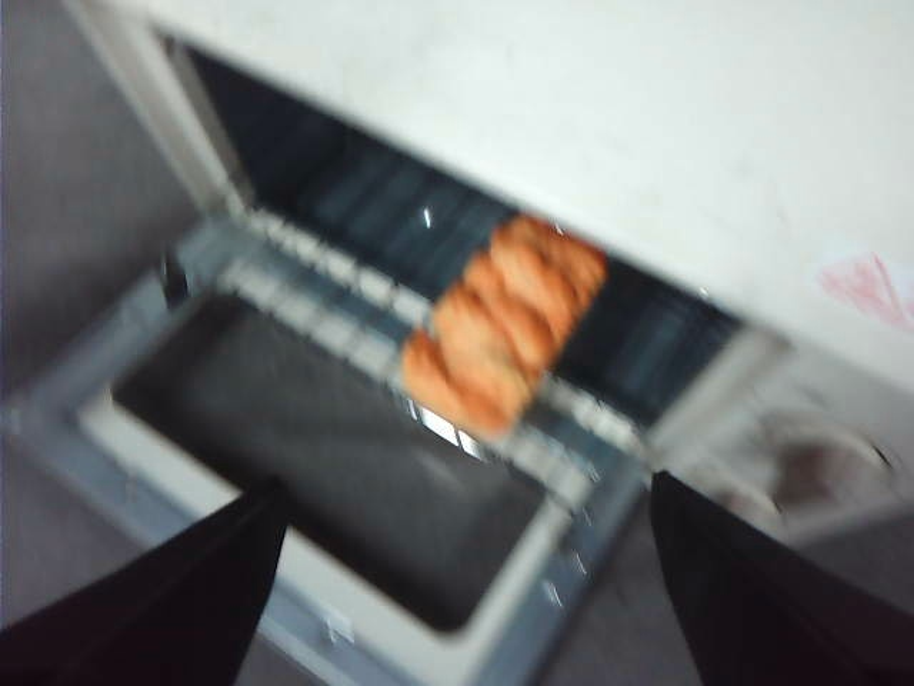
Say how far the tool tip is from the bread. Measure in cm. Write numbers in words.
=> Fourteen centimetres
